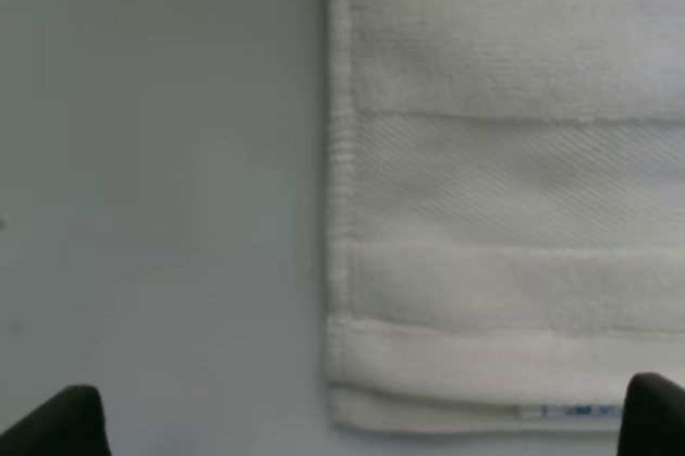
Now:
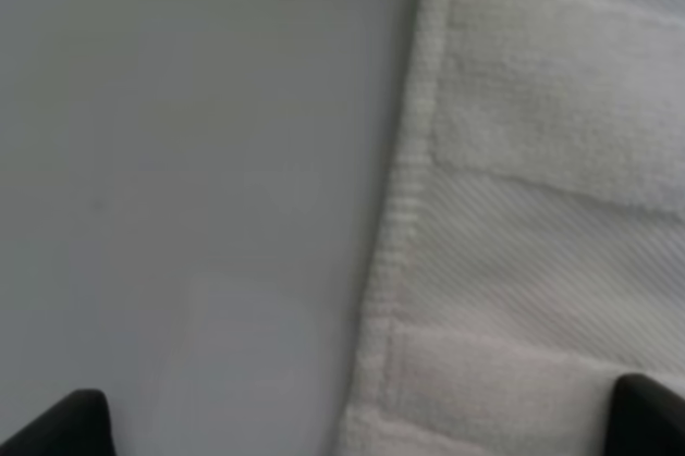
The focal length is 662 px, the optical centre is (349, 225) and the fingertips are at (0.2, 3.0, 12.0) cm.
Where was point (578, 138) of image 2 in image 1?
[456, 74]
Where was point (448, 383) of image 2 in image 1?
[397, 281]
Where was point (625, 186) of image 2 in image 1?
[497, 104]
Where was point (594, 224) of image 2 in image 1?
[482, 138]
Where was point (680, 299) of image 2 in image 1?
[562, 186]
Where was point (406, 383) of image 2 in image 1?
[365, 287]
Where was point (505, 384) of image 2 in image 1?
[441, 275]
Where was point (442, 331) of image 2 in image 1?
[386, 242]
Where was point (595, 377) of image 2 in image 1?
[510, 259]
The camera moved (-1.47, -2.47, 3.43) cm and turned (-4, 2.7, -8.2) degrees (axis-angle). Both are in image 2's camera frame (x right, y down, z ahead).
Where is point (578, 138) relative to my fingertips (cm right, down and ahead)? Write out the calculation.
In image 1: (456, 74)
Lens distortion: small
With the camera's turn undone = (456, 74) rotated by (4, -2.7, 8.2) degrees = (450, 41)
Shift in x = 450 - 578 = -128 px
Pixels from centre = 450 - 349 = 101 px
Depth = (focal length * move right - pixels from centre * move ahead) / shift = (662 * (-1.47) - 101 * 3.43) / (-128) = (-973.14 - 346.43) / (-128) = -1319.57 / (-128) = 10.3 cm
Right of the camera = (x - centre x) * depth / focal length = (578 - 349) * 10.3 / 662 = 3.6 cm
Down from the camera = (y - centre y) * depth / focal length = (138 - 225) * 10.3 / 662 = -1.4 cm
From the fingertips = (right, down, depth) - fingertips = (3.6, -1.4, 10.3) - (0.2, 3.0, 12.0) = (3.4, -4.4, -1.7) cm
Would the fingertips close on that exact spot? no
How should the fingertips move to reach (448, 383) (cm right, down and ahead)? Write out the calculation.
In image 1: (397, 281)
Lens distortion: small
With the camera's turn undone = (397, 281) rotated by (4, -2.7, 8.2) degrees = (361, 239)
Shift in y = 239 - 383 = -144 px
Pixels from centre = 239 - 225 = 14 px
Depth = (focal length * move down - pixels from centre * move ahead) / shift = (662 * (-2.47) - 14 * 3.43) / (-144) = (-1635.14 - 48.02) / (-144) = -1683.16 / (-144) = 11.7 cm
Right of the camera = (x - centre x) * depth / focal length = (448 - 349) * 11.7 / 662 = 1.7 cm
Down from the camera = (y - centre y) * depth / focal length = (383 - 225) * 11.7 / 662 = 2.8 cm
From the fingertips = (right, down, depth) - fingertips = (1.7, 2.8, 11.7) - (0.2, 3.0, 12.0) = (1.5, -0.2, -0.3) cm
Would the fingertips close on that exact spot? yes
